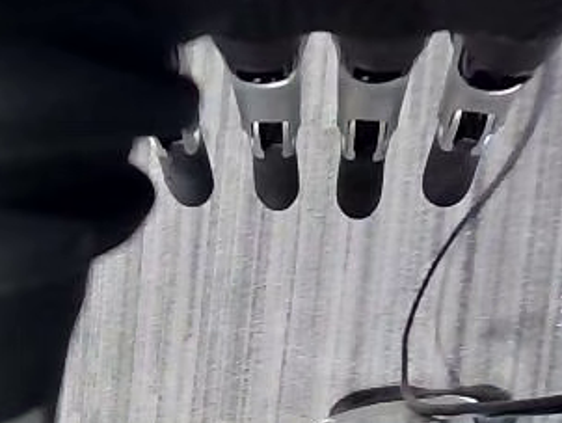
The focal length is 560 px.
The surface at (58,291) — depth, in centimetres?
approximately 6.4 cm
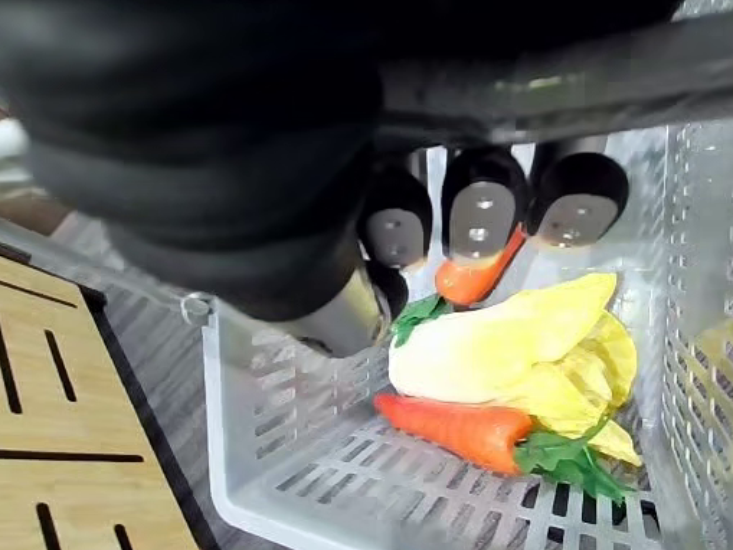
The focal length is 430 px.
The surface at (710,39) — depth, in centimetres?
approximately 5.4 cm
